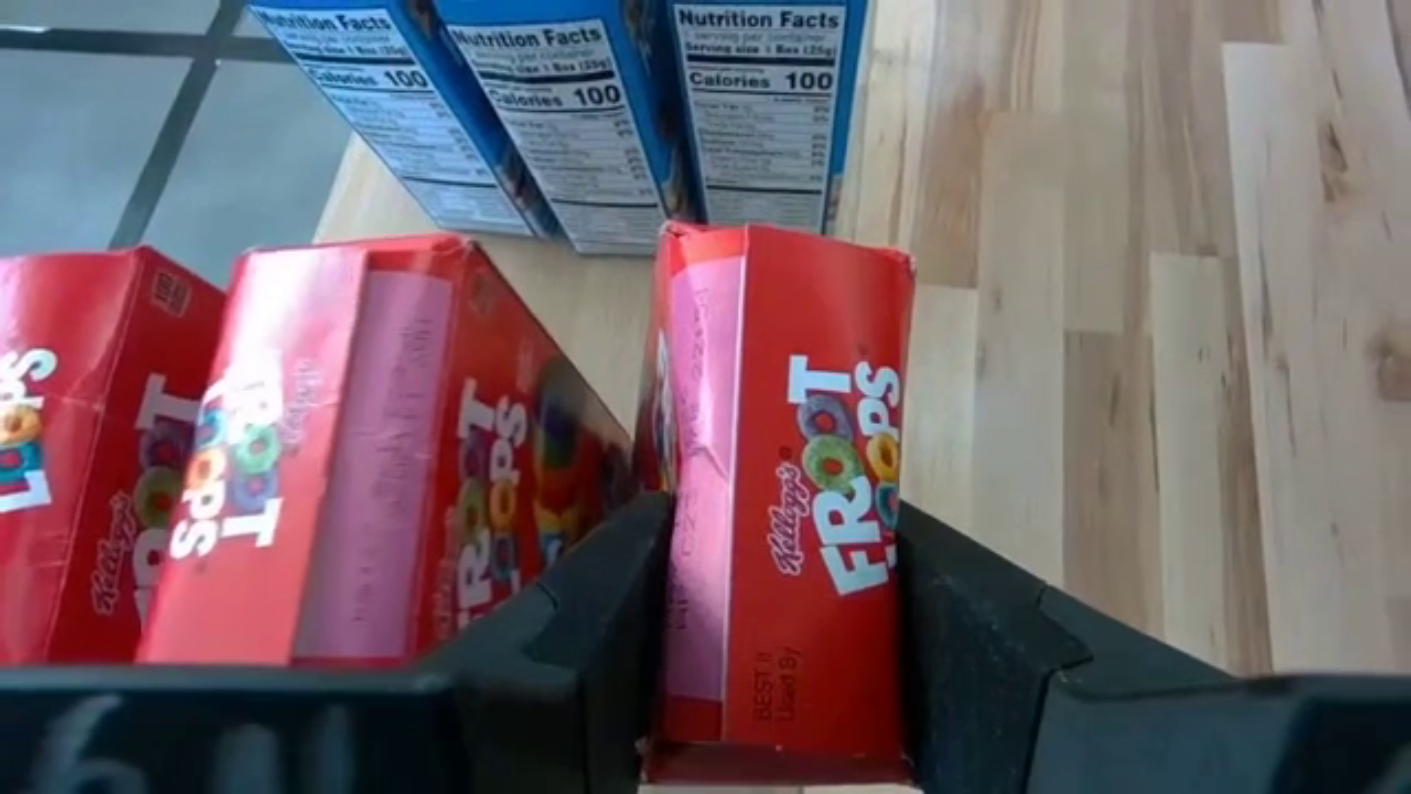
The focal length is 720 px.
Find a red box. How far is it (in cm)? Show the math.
Location: (781, 316)
Opposite edges: (677, 503), (897, 506)
Span in pixels = √((897 − 677)² + (506 − 503)²) = 220 px
Physical span ≈ 2.8 cm
Depth = focal length × physical span / span in pixels = 720 × 2.8 / 220 = 9.2 cm
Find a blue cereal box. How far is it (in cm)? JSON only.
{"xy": [364, 45], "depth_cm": 16.8}
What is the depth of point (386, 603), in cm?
9.2
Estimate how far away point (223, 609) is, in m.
0.091
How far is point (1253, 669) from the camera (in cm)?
31.4
